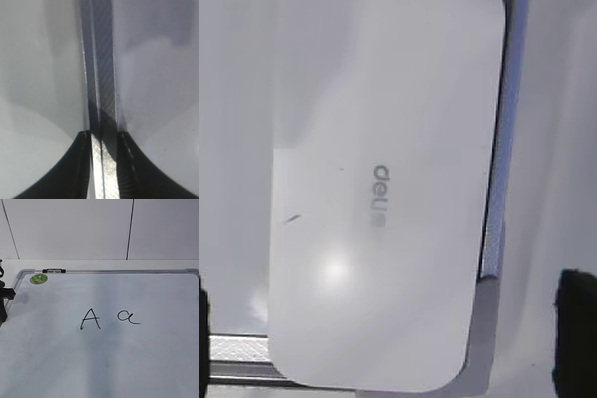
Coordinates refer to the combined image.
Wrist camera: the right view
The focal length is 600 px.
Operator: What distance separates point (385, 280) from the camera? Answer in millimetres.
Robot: 178 mm, roughly.
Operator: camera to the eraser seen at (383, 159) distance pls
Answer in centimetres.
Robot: 16.8 cm from the camera.
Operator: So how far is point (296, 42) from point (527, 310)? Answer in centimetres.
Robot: I'd say 13.5 cm.
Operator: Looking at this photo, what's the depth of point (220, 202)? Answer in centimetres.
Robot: It's about 20.2 cm away.
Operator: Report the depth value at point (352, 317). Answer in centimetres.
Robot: The camera is 18.3 cm from point (352, 317).
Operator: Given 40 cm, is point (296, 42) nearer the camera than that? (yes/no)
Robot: yes
